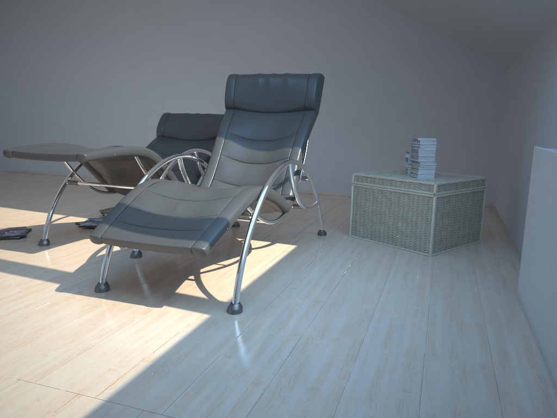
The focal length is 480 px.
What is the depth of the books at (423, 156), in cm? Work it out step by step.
Opposite edges: (423, 137), (423, 179)
Actual size ≈ 30.5 cm
Size in the image = 179 - 137 = 42 px
Distance from the camera = focal length · actual size / size in the image = 480 · 30.5 / 42 = 348.6 cm
